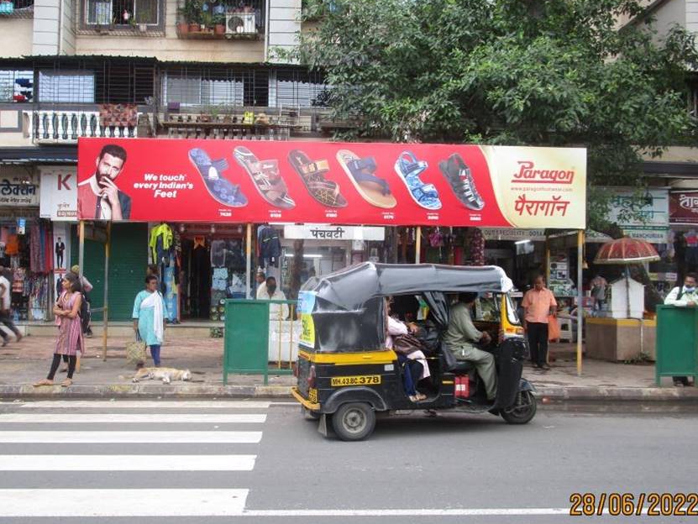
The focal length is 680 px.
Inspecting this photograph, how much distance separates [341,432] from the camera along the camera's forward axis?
7.51 m

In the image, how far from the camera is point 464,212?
12.1m

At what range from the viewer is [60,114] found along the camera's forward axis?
1729cm

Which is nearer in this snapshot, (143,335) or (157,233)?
(143,335)

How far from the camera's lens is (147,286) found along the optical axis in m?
11.7

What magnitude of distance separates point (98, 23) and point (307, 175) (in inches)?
458

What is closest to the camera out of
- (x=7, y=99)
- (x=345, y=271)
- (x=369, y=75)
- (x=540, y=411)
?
(x=345, y=271)

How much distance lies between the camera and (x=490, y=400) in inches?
325

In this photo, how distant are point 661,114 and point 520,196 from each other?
3.89 metres

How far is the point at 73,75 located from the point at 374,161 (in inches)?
397

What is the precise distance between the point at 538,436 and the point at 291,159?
637cm

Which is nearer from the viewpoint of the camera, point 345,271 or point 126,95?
point 345,271

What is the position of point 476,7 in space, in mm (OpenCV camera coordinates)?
(2628, -5242, 14202)

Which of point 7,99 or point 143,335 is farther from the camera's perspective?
point 7,99

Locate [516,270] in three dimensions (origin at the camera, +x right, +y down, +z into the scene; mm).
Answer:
(4791, 256, 19695)

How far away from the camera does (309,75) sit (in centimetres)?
1833

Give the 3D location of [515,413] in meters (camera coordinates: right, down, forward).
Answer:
(2.11, 1.93, 8.69)

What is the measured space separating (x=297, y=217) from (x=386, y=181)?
1.69 metres

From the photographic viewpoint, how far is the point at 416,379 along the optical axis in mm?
7919

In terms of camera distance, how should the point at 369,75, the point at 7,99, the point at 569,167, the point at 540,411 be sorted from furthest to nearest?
the point at 7,99 > the point at 369,75 > the point at 569,167 > the point at 540,411

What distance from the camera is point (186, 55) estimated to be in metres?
19.8

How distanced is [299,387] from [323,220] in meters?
4.21

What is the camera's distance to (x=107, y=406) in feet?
31.9
